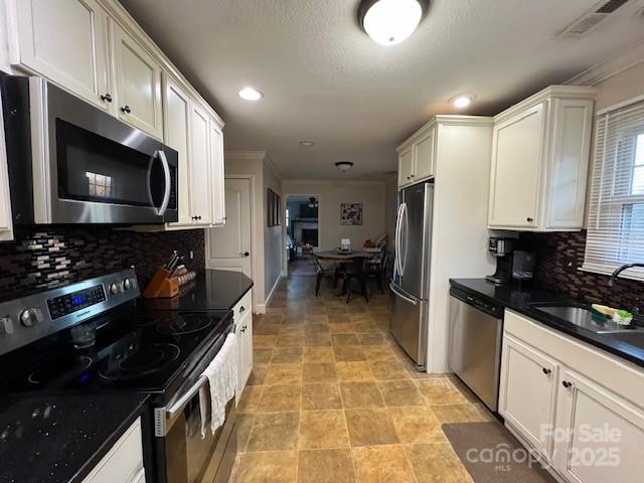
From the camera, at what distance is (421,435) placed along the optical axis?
1.88 meters

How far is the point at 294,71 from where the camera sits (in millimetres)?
1825

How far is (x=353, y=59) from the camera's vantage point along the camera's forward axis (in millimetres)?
1685

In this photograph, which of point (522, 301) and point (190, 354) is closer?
point (190, 354)

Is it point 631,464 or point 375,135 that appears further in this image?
point 375,135

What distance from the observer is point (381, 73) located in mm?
1838

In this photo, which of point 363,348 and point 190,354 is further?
point 363,348

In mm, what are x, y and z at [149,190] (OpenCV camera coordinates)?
(-791, -233, 1283)

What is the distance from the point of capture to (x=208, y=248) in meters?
4.10

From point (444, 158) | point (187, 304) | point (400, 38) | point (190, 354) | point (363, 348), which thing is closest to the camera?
point (190, 354)

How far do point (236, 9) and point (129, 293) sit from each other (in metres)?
1.50

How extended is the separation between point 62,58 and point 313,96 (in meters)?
1.57

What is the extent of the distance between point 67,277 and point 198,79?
1481mm

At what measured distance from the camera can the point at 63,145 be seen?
86 cm

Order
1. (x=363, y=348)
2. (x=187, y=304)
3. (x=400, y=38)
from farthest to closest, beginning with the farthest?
(x=363, y=348) → (x=187, y=304) → (x=400, y=38)

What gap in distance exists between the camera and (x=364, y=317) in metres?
4.06

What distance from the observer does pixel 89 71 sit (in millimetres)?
1047

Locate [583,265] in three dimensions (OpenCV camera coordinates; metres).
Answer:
(1.82, 0.17, 1.96)

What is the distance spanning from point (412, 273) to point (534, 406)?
4.36 ft

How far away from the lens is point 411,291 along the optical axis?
9.07ft

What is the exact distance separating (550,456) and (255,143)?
3.78 metres

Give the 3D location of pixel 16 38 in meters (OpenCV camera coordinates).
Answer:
(-0.85, -0.56, 0.78)

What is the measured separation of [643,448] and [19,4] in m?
2.61
